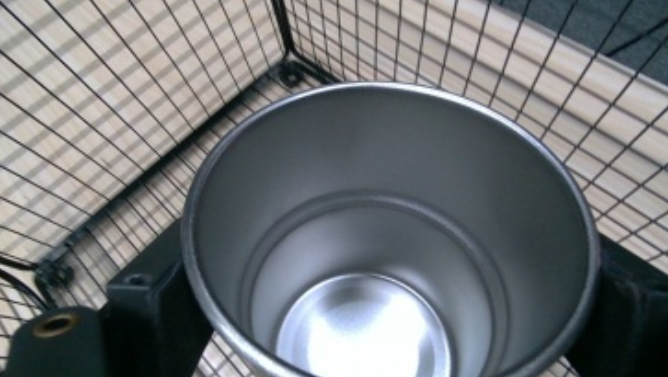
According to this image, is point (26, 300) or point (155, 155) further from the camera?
point (155, 155)

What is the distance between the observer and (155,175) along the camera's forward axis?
24.1 cm

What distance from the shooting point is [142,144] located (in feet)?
0.84

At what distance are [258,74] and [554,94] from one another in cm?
18.7

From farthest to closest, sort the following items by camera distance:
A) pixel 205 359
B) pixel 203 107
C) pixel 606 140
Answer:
pixel 203 107 > pixel 606 140 > pixel 205 359

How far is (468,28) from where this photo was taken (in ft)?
0.89

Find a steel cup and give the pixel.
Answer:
(387, 274)

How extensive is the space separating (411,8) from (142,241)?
23.5 cm

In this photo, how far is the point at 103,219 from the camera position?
231mm

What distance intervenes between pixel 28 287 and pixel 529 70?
31.4 cm

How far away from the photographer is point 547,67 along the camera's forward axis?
0.25 m

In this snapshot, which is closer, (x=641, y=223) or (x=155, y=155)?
(x=641, y=223)

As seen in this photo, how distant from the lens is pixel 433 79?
0.837 ft

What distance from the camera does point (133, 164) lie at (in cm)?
25.0

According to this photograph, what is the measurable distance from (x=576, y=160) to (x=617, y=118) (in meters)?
0.04

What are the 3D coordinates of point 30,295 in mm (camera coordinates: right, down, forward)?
(-161, 57, 209)

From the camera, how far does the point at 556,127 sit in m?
0.23

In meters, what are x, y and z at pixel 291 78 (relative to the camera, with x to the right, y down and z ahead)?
(-0.028, -0.072, 0.264)
